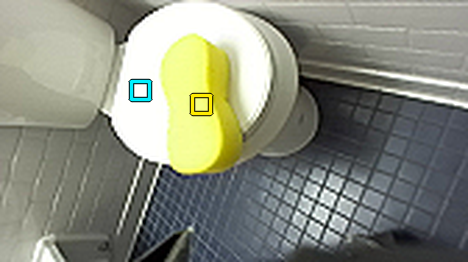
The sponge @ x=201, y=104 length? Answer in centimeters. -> 22.4
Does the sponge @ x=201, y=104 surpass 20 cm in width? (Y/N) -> N
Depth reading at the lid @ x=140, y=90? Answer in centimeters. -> 60.4
